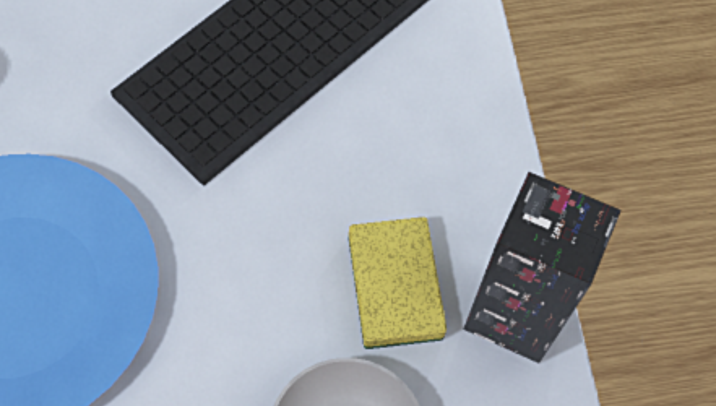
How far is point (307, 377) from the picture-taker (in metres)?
0.829

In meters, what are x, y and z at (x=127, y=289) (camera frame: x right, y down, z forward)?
(-0.195, 0.074, 0.870)

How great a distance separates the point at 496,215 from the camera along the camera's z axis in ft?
3.029

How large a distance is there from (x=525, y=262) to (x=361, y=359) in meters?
0.185

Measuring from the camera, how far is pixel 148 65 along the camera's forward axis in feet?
3.161

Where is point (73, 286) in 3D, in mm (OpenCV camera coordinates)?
(-244, 72, 879)

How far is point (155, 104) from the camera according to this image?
942mm

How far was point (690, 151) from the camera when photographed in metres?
1.778

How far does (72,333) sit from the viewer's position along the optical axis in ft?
2.825

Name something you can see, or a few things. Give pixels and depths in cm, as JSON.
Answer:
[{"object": "plate", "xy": [5, 296], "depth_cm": 87.3}, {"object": "keyboard", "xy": [271, 47], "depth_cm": 97.2}]

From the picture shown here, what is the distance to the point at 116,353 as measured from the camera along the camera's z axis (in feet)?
2.761

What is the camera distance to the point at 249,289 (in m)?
0.886

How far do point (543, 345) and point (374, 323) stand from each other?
13.7 cm
